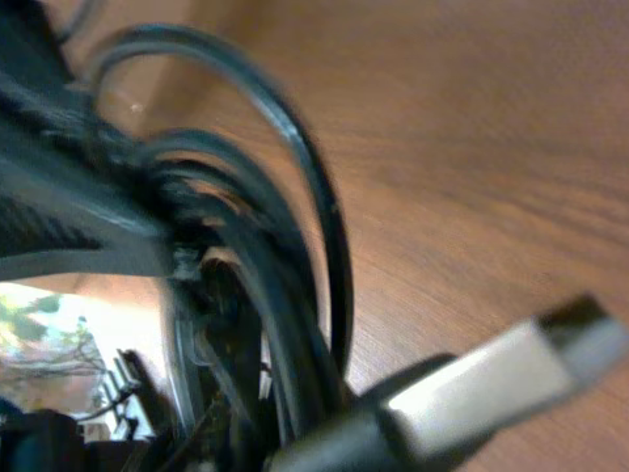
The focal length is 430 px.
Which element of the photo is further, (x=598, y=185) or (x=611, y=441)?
(x=598, y=185)

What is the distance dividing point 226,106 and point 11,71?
0.526 metres

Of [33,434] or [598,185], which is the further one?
[33,434]

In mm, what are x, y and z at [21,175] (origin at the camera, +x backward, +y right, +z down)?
(-76, -54, -11)

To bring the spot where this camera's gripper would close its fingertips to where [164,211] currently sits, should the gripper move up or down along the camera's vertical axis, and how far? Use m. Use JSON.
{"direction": "up", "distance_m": 0.039}

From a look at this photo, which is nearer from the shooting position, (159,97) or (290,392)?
(290,392)

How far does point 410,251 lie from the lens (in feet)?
1.005

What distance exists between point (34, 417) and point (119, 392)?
15.3 cm

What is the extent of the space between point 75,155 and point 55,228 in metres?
0.020

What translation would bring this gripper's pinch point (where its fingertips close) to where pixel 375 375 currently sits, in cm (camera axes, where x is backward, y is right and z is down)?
(-20.3, 4.6, 6.2)

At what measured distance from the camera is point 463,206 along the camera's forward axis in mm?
288

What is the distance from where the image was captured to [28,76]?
0.083m

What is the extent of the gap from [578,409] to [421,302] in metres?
0.104

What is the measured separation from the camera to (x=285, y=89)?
487mm

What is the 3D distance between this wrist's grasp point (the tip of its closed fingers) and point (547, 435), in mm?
186

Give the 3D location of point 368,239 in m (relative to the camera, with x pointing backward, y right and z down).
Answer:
(-0.337, 0.042, 0.003)

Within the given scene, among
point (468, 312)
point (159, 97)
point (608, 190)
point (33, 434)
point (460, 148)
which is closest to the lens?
point (608, 190)

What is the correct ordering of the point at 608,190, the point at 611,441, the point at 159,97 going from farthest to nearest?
the point at 159,97, the point at 608,190, the point at 611,441

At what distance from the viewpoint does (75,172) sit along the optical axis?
0.079 m

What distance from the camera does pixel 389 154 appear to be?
1.138ft

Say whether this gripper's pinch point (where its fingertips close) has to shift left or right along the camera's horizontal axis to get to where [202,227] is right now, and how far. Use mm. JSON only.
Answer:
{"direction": "left", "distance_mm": 18}

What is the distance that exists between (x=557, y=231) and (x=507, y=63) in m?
0.127

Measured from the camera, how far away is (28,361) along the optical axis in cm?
215.1

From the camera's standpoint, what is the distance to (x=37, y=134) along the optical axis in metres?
0.081

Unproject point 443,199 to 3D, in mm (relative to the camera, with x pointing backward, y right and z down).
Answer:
(-300, 90, -25)

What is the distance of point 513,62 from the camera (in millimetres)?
292

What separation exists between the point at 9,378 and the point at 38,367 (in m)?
0.133
